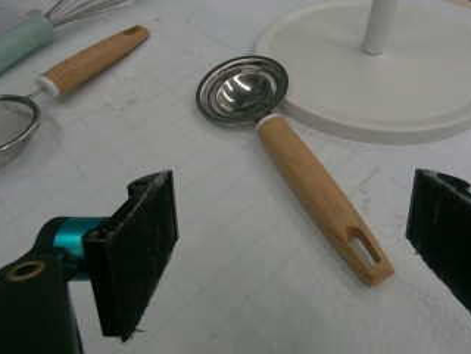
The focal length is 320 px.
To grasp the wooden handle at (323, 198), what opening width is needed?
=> 2.2 centimeters
